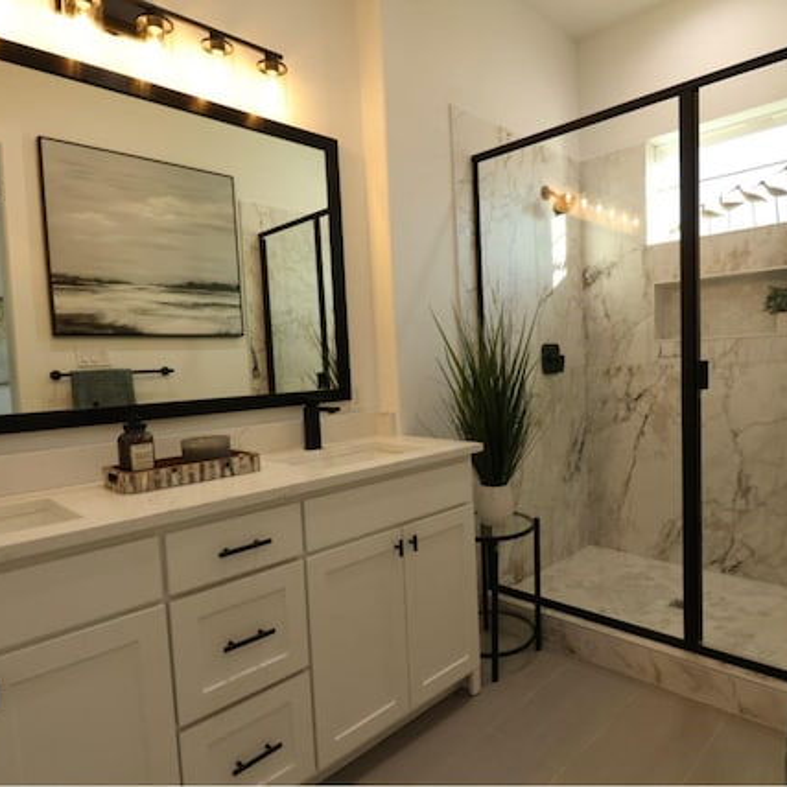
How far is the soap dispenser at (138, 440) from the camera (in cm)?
147.5
